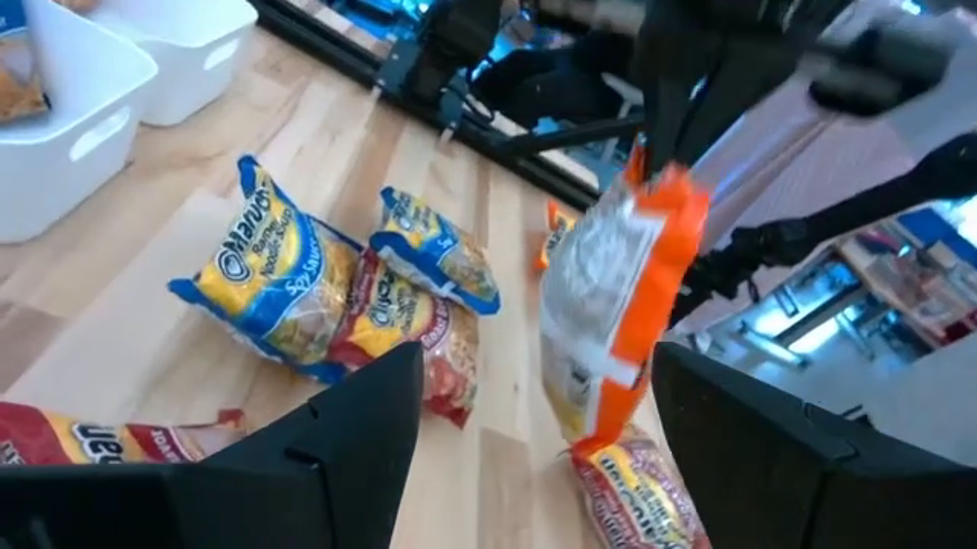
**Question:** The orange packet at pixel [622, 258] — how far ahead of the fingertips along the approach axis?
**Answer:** 10.8 cm

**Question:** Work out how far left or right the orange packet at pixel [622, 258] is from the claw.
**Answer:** right by 4.5 cm

